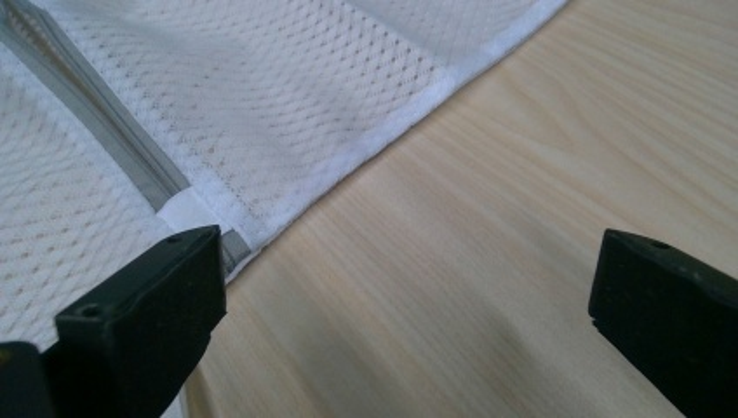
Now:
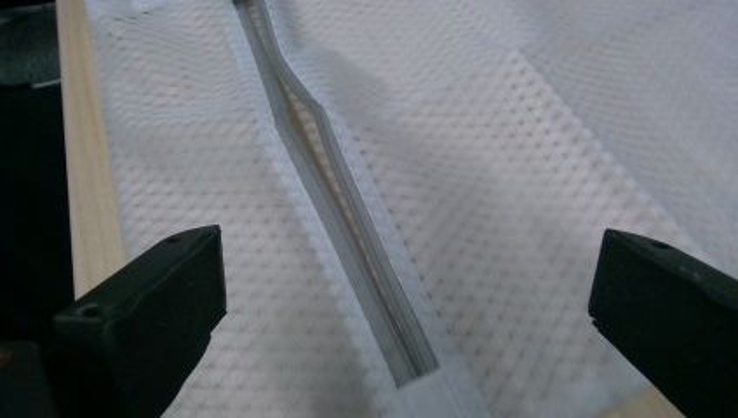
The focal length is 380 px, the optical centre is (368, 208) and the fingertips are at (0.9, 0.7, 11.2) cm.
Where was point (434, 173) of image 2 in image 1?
[184, 52]
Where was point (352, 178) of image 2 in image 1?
[88, 62]
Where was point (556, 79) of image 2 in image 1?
out of view
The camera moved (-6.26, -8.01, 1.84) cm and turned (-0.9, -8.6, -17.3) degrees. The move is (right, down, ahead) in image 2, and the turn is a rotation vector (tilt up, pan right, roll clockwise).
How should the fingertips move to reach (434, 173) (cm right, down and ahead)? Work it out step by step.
Match in image 1: (184, 52)
Lens distortion: small
Without the rotation = (184, 52) rotated by (0.9, 8.6, 17.3) degrees = (300, 15)
Disparity in y = 15 - 173 = -158 px
Pixels from centre = 15 - 208 = -193 px
Depth = (focal length × move down - pixels from centre × move ahead) / disparity = (380 × (-8.01) - (-193) × 1.84) / (-158) = (-3043.8 - (-355.12)) / (-158) = -2688.68 / (-158) = 17.0 cm
Right of the camera = (x - centre x) × depth / focal length = (434 - 368) × 17.0 / 380 = 3.0 cm
Down from the camera = (y - centre y) × depth / focal length = (173 - 208) × 17.0 / 380 = -1.6 cm
From the fingertips = (right, down, depth) - fingertips = (3.0, -1.6, 17.0) - (0.9, 0.7, 11.2) = (2.1, -2.3, 5.8) cm
Between the fingers? no
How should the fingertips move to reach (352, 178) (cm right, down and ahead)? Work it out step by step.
Match in image 1: (88, 62)
Lens distortion: small
Without the rotation = (88, 62) rotated by (0.9, 8.6, 17.3) degrees = (216, 4)
Disparity in y = 4 - 178 = -174 px
Pixels from centre = 4 - 208 = -204 px
Depth = (focal length × move down - pixels from centre × move ahead) / disparity = (380 × (-8.01) - (-204) × 1.84) / (-174) = (-3043.8 - (-375.36)) / (-174) = -2668.44 / (-174) = 15.3 cm
Right of the camera = (x - centre x) × depth / focal length = (352 - 368) × 15.3 / 380 = -0.6 cm
Down from the camera = (y - centre y) × depth / focal length = (178 - 208) × 15.3 / 380 = -1.2 cm
From the fingertips = (right, down, depth) - fingertips = (-0.6, -1.2, 15.3) - (0.9, 0.7, 11.2) = (-1.5, -1.9, 4.1) cm
Between the fingers? no
